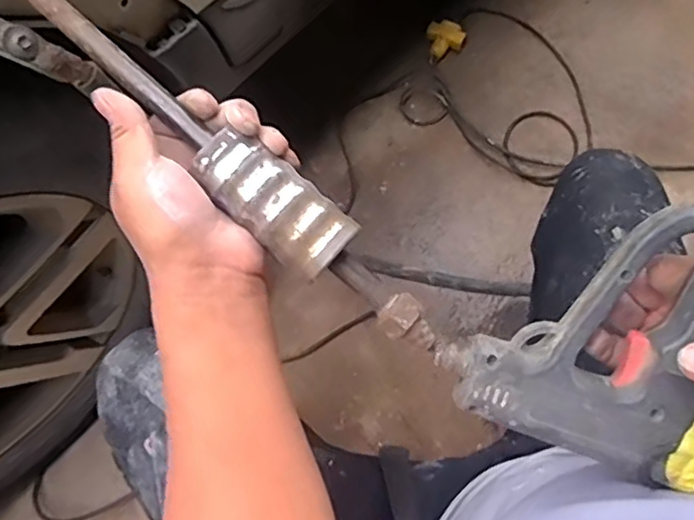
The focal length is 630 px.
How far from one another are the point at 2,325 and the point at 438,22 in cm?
99.0

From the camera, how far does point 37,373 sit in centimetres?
91.1

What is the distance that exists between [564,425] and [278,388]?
0.170m

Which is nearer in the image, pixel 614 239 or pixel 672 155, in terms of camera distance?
pixel 614 239

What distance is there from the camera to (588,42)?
1286mm

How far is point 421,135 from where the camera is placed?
1238 mm

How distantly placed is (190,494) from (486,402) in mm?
172

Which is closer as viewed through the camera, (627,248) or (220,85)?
(627,248)

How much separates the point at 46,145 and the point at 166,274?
1.244 feet

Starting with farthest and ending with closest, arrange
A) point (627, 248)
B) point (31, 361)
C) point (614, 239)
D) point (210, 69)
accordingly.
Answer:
point (31, 361)
point (210, 69)
point (614, 239)
point (627, 248)

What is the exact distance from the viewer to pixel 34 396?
3.095ft

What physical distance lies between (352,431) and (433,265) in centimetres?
32.0

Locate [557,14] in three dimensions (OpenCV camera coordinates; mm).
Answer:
(473, -551, 1335)

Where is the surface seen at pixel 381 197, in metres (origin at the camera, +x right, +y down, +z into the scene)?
(0.069, -0.122, 1.195)

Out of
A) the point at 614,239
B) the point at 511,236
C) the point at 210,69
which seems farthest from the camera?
the point at 511,236

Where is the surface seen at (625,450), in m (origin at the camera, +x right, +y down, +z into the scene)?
(0.163, 0.109, 0.369)

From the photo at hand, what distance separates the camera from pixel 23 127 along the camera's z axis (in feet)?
2.072

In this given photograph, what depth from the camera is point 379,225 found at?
117.2cm

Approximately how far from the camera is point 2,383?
2.840ft

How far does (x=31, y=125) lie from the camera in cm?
63.5

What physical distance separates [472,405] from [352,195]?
0.859 meters

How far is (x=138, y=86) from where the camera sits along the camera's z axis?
38.8 centimetres

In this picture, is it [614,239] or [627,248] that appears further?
[614,239]
